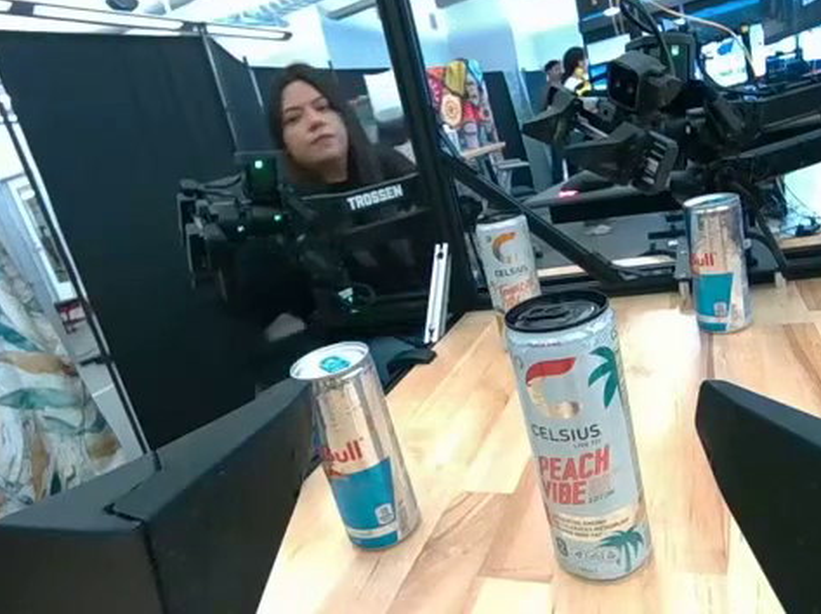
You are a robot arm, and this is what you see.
(1) How far do I need to slide sideways to line up with the slim can at pixel [356, 441]? Answer in inches. No need to be exact. Count left as positive.
Solution: 3
(2) Is the slim can at pixel [356, 441] still farther away than 10 in along the line the tool tip is pointing? Answer yes or no.
Solution: no
